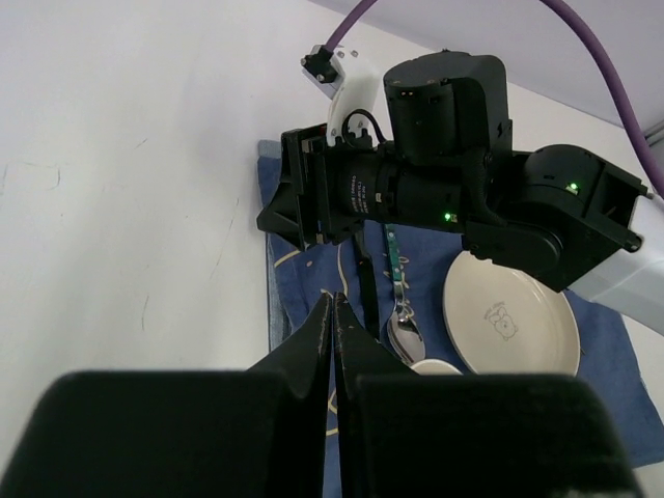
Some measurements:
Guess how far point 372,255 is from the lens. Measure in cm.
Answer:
roughly 47.0 cm
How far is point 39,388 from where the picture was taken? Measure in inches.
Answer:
roughly 12.2 in
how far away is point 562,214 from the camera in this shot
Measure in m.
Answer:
roughly 0.220 m
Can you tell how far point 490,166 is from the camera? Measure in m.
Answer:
roughly 0.242 m
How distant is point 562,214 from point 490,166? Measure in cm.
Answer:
roughly 4.9 cm
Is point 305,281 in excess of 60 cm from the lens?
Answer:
no
